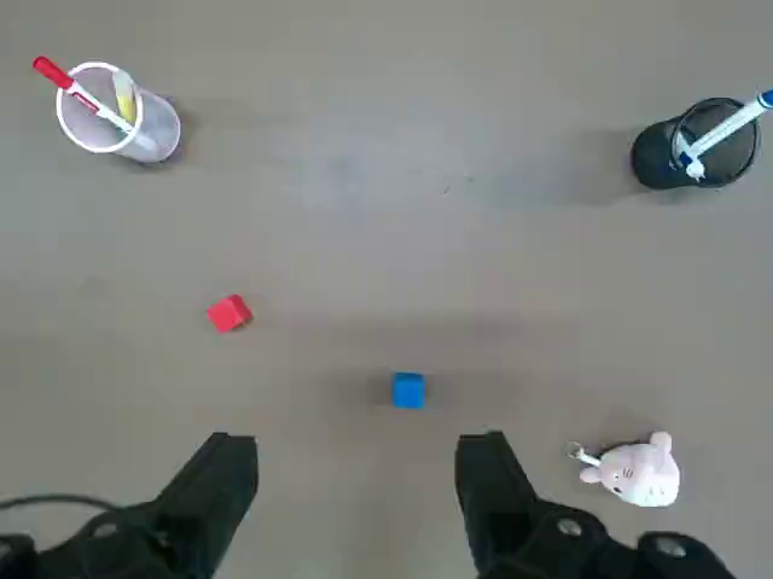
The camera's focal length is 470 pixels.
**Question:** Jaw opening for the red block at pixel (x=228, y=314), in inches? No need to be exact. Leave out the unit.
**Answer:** 2

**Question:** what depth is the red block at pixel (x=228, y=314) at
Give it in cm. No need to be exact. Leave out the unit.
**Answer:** 57

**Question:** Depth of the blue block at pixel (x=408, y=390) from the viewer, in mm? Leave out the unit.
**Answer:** 580

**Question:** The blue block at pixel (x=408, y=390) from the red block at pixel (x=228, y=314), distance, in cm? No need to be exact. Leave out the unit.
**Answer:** 24

